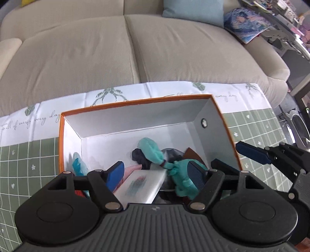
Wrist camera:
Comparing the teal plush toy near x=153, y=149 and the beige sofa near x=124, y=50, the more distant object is the beige sofa.
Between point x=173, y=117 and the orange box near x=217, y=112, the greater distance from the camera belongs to point x=173, y=117.
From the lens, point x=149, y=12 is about 676 millimetres away.
